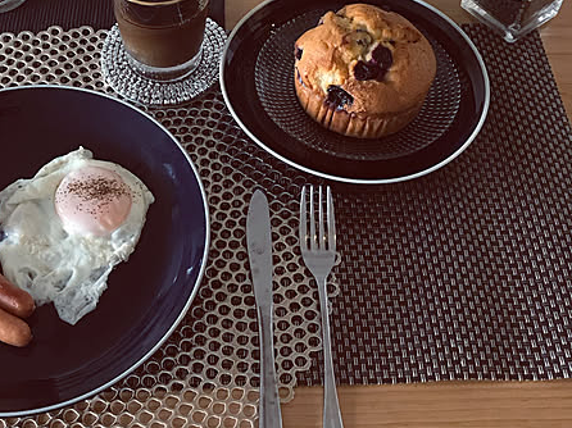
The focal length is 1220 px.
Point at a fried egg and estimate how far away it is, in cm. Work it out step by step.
Pixel: (69, 230)
Edges: (30, 292), (114, 163)
Apparent size = √((114 − 30)² + (292 − 163)²) = 154 px
True size ≈ 10.4 cm
Distance = focal length × true size / apparent size = 1220 × 10.4 / 154 = 82.4 cm
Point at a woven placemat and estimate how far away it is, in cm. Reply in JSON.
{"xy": [117, 419], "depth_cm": 76.3}
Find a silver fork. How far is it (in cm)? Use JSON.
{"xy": [319, 271], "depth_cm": 81.2}
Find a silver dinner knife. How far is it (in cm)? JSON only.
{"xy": [266, 337], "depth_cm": 78.0}
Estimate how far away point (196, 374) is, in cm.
77.8
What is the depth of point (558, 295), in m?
0.804
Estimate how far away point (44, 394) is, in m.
0.761
